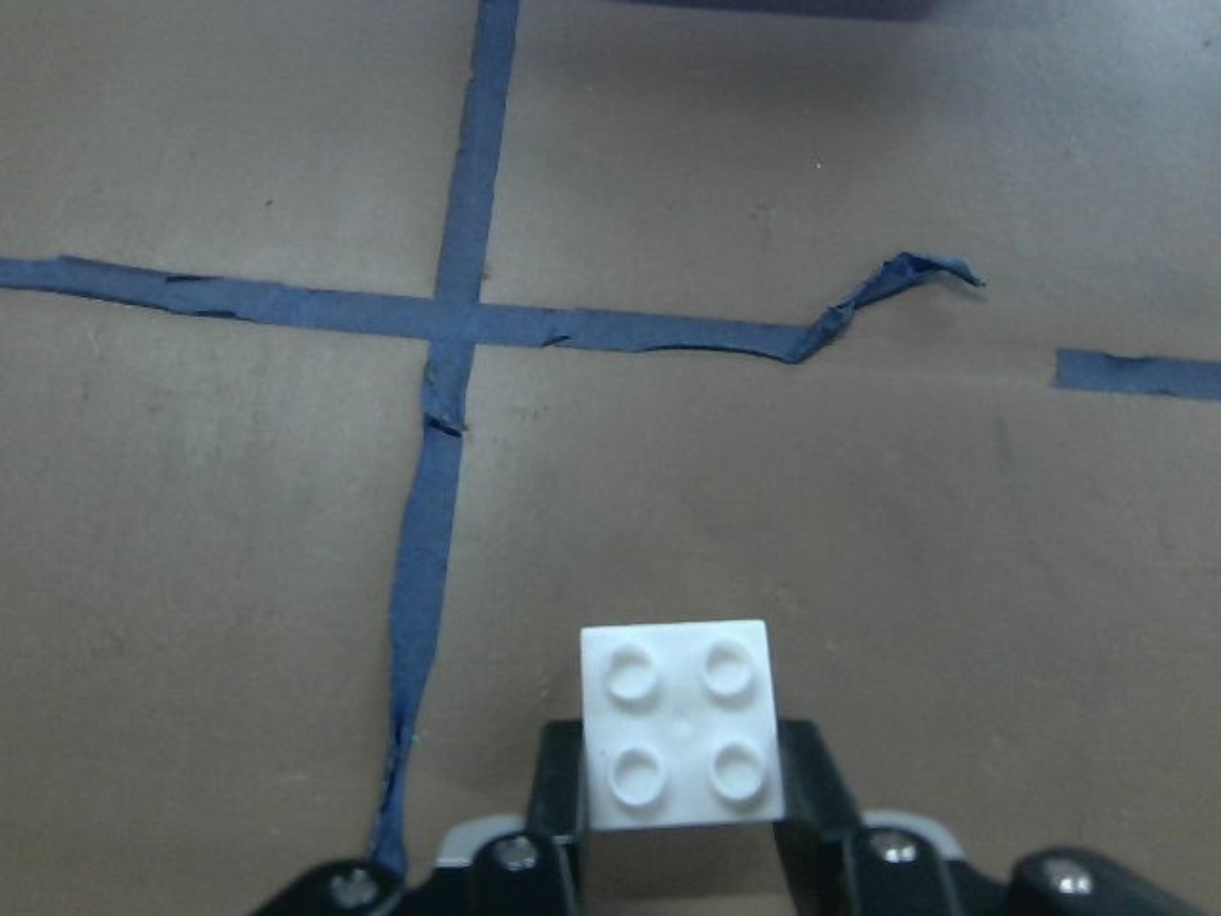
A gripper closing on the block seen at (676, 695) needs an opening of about 0.031 metres.
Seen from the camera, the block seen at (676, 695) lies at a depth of 0.146 metres.
